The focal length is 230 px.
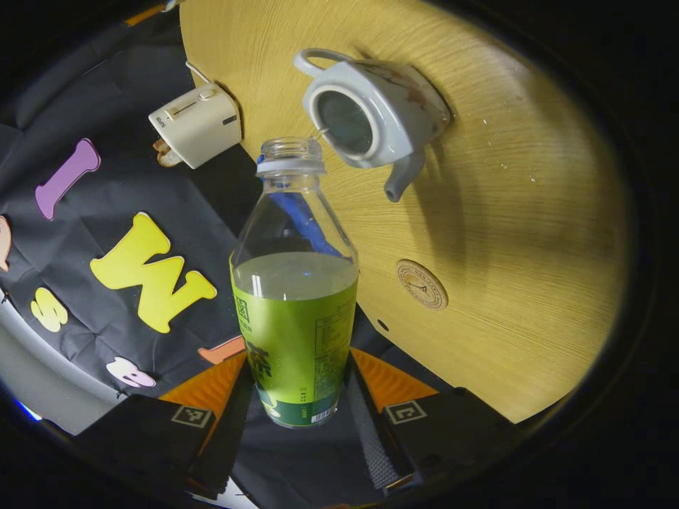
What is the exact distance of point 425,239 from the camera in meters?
0.243

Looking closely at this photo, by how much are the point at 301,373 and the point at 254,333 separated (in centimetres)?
3.2

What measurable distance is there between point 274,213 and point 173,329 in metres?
0.723

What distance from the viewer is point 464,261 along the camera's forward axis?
209mm

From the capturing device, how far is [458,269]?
0.735ft

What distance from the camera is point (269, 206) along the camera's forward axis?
87 mm

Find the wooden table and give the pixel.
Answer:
(536, 212)

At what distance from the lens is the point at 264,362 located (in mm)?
91

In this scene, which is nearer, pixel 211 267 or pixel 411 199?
pixel 411 199

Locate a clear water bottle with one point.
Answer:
(296, 311)

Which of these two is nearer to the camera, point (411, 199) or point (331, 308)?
point (331, 308)

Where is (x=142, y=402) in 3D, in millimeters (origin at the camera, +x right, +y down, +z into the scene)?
(-72, 67, 42)

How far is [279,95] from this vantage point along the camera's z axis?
8.62 inches

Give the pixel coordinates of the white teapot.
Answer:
[370, 116]

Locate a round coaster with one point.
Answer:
(421,284)

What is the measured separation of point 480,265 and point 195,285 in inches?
25.51

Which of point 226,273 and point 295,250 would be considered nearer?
point 295,250

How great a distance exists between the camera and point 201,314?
564 mm

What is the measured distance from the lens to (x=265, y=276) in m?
0.078

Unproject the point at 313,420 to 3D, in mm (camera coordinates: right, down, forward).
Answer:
(-9, 118, 105)

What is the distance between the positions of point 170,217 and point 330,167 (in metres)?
0.478
